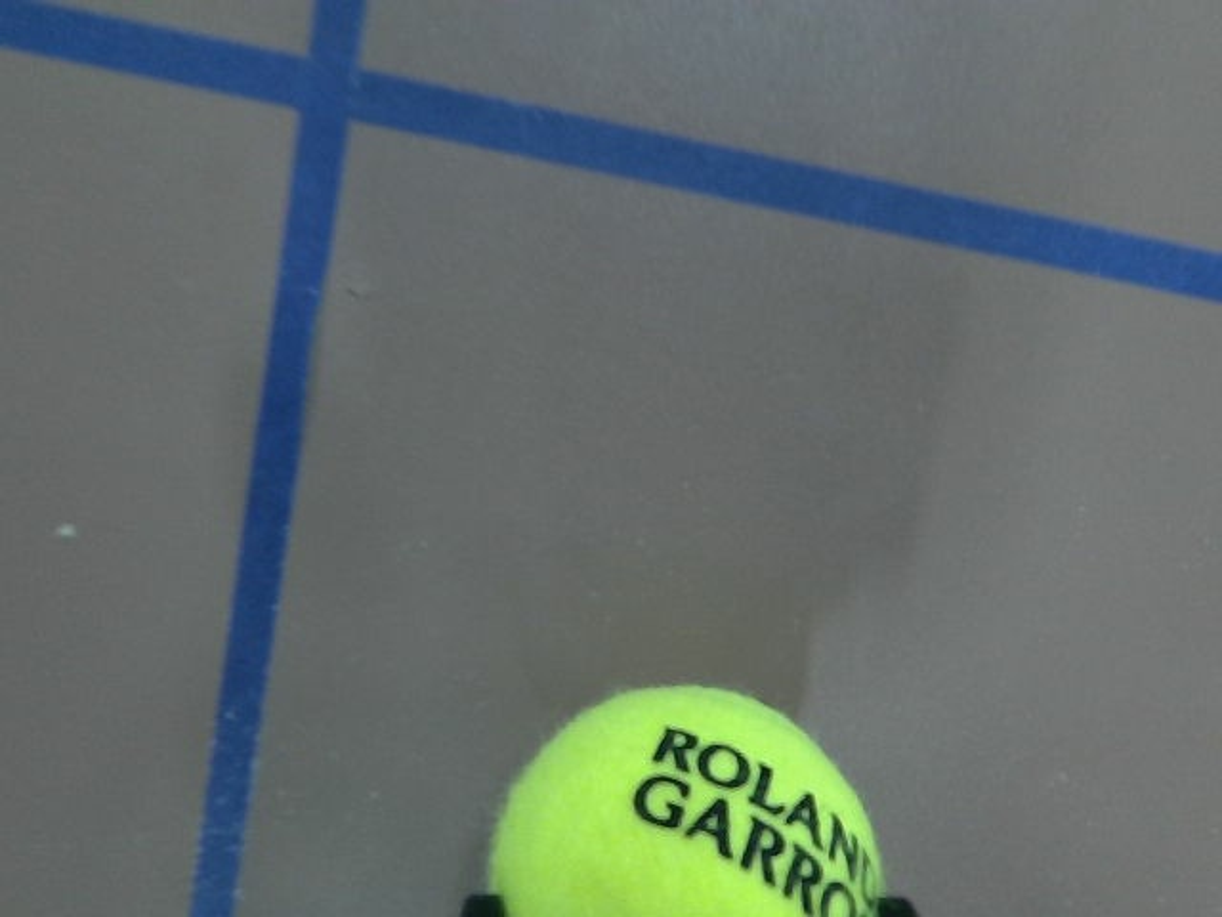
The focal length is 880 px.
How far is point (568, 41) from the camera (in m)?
0.178
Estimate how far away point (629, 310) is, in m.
0.186
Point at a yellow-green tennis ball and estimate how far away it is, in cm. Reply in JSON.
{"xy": [680, 801], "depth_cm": 13.4}
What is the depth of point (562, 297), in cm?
18.6
